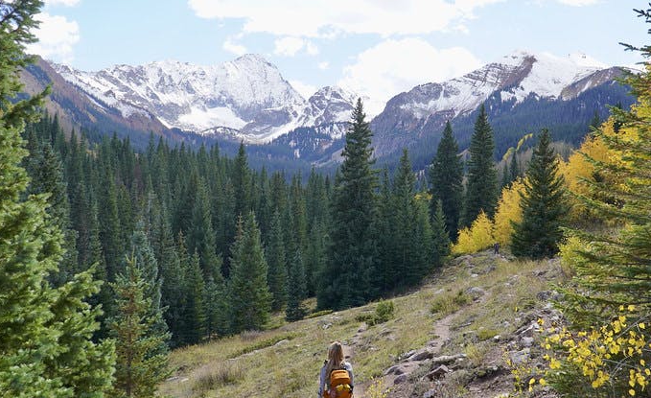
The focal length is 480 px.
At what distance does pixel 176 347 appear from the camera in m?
51.9

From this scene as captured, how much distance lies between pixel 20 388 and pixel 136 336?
7707 mm

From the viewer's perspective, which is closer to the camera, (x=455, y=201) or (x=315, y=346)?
(x=315, y=346)

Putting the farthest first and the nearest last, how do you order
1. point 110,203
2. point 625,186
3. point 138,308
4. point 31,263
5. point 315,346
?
1. point 110,203
2. point 315,346
3. point 138,308
4. point 625,186
5. point 31,263

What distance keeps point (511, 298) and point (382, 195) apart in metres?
29.2

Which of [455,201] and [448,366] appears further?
[455,201]

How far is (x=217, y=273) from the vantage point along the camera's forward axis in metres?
64.8

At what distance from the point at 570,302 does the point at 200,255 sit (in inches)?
2868

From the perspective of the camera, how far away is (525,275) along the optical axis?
22190 mm

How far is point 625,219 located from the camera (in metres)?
6.74

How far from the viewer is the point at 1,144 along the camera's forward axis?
622 cm

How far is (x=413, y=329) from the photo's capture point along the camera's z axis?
62.7 ft

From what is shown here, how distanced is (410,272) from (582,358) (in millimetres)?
38612

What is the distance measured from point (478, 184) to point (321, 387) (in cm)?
4770

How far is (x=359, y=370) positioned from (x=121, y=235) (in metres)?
67.8

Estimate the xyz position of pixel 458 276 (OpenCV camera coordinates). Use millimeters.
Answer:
(10538, 6106, 36330)

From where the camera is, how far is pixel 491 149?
53.9m

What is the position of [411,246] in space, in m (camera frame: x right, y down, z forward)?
(8.15, 4.49, 43.68)

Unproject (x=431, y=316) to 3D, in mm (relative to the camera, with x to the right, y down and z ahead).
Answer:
(4937, 5381, 21312)

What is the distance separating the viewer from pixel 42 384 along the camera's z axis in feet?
15.6

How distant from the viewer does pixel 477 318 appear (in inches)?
668

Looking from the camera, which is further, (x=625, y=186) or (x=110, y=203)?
(x=110, y=203)

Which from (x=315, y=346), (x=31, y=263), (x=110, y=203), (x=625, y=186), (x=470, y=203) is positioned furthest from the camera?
(x=110, y=203)
